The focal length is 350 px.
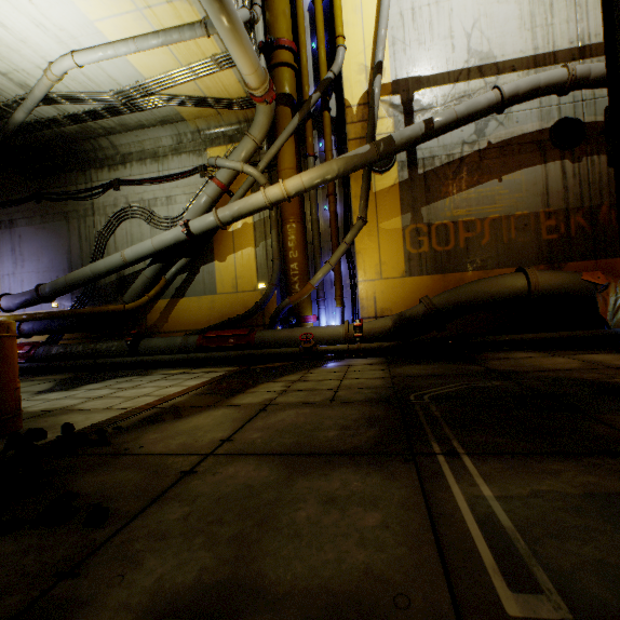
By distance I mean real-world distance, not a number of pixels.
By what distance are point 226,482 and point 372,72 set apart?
11190 mm

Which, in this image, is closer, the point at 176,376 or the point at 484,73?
the point at 176,376

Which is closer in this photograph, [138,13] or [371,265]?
[138,13]

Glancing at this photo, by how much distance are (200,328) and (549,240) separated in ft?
33.0

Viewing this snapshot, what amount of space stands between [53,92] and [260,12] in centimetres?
566

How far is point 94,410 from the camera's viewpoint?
443cm

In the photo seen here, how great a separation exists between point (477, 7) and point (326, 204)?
6399mm

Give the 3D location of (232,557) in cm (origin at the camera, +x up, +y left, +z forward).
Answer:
(-103, 32, 141)

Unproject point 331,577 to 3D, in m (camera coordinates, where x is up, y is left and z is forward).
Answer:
(-1.00, -0.08, 1.27)

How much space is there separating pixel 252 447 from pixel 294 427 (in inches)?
21.4

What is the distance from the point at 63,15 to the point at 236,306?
7.13m

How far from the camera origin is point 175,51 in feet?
25.8

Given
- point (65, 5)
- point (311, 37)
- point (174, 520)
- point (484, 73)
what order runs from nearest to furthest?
point (174, 520) → point (65, 5) → point (484, 73) → point (311, 37)

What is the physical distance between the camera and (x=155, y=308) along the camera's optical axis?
36.2 feet

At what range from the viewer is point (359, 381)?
510cm

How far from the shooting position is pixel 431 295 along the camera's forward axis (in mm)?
9487

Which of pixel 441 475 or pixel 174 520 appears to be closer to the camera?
pixel 174 520

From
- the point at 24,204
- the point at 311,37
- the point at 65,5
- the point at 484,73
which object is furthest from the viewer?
the point at 24,204

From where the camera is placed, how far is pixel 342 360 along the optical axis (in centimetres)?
785

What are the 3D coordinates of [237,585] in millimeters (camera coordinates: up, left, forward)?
(-1025, 270, 1257)

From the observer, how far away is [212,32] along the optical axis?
7136 mm

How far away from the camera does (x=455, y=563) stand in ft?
4.23

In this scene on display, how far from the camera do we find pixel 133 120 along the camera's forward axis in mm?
10259
